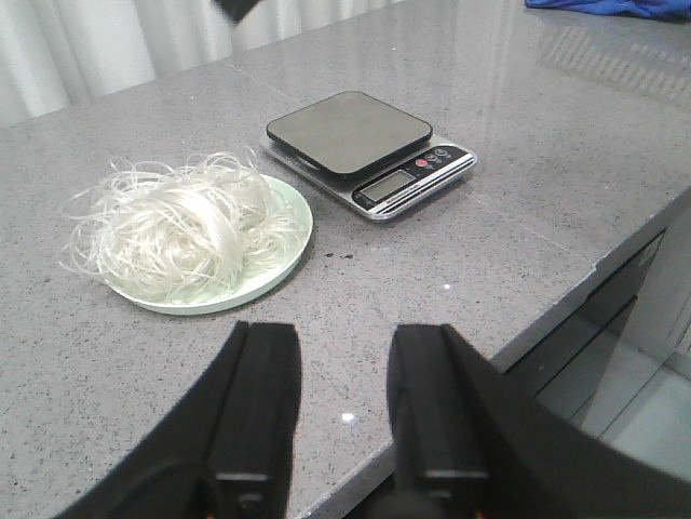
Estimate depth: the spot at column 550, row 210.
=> 49.6 cm
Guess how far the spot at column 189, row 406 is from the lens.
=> 8.3 cm
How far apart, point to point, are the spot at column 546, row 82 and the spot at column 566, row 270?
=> 36.9 cm
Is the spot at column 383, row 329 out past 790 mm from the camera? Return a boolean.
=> false
